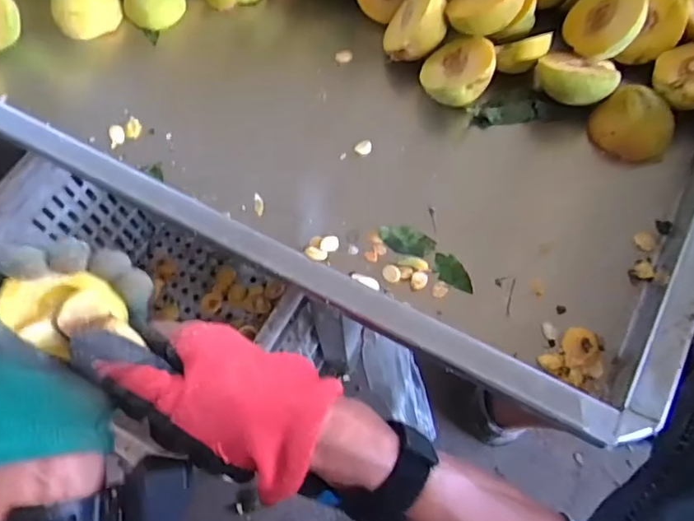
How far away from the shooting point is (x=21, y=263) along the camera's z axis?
30.8 cm

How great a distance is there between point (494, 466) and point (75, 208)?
626mm

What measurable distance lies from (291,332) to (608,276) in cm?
33.8

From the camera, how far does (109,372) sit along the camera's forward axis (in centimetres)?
29.3

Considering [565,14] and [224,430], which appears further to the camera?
[565,14]

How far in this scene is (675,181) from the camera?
436 mm

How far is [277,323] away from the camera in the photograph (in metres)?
0.53

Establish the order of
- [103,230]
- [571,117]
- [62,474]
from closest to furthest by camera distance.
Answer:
[62,474]
[571,117]
[103,230]

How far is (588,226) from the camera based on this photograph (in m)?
0.44

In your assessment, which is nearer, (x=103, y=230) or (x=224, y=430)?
(x=224, y=430)

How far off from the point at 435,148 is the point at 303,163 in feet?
0.38

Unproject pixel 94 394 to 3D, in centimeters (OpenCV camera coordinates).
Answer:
(-13.6, 7.2, 30.3)

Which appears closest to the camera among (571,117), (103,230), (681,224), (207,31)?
(681,224)

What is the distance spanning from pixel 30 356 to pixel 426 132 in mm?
347

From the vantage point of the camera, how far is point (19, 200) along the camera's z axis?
0.63 meters

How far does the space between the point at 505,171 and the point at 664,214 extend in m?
0.12

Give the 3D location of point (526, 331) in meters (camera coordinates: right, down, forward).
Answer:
(0.126, 0.050, 0.396)

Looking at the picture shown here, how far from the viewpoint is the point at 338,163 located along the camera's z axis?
17.96 inches

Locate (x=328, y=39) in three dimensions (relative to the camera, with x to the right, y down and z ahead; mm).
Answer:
(-19, -238, 605)

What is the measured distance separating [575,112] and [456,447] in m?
0.47

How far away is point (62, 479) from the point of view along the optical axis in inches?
11.06

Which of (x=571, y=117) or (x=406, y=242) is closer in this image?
(x=406, y=242)

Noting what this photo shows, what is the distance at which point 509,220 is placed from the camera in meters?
0.46
